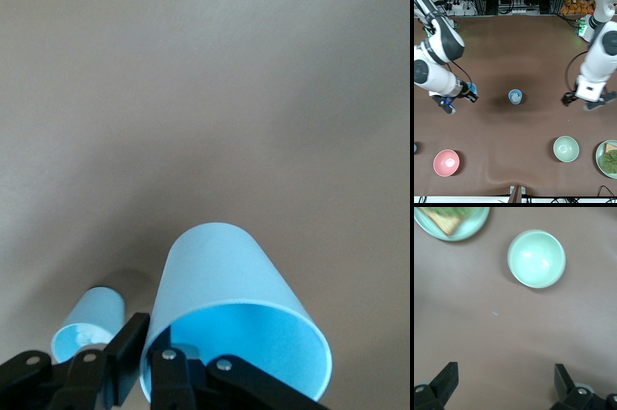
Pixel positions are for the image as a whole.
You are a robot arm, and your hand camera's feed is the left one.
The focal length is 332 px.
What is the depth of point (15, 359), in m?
0.113
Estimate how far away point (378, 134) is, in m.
0.334
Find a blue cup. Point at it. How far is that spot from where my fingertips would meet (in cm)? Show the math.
Where the fingertips would meet: pixel (148, 326), depth: about 16.4 cm
Blue cup: pixel (237, 320), depth: about 19.2 cm
Forward = object depth - fingertip depth = 19.2 - 16.4 = 2.8 cm
Right of the fingertips: about 5.0 cm
Down from the fingertips: about 0.7 cm
Straight-line distance = sqrt(forward^2 + right^2 + down^2) = sqrt(2.8^2 + 5.0^2 + 0.7^2) = 5.8 cm
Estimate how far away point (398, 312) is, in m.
0.417
